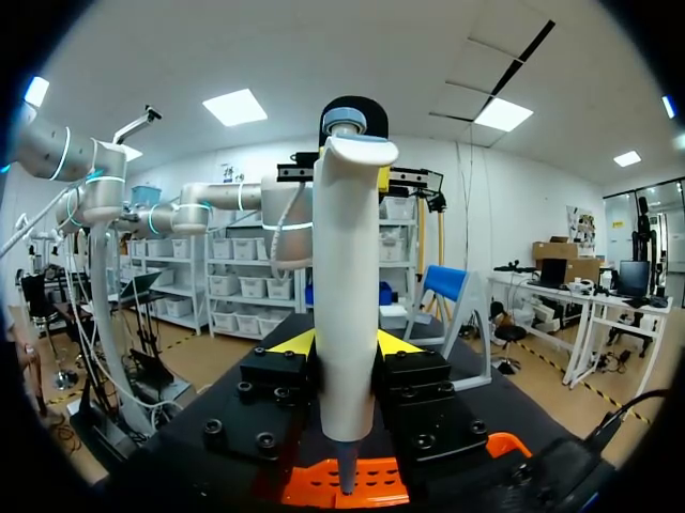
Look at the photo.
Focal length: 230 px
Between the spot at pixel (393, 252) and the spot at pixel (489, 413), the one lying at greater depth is the spot at pixel (393, 252).
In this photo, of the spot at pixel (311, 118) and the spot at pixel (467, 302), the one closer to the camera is the spot at pixel (467, 302).
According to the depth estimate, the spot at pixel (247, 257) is 2.28 meters from the camera.
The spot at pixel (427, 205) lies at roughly 2.57 meters from the camera.
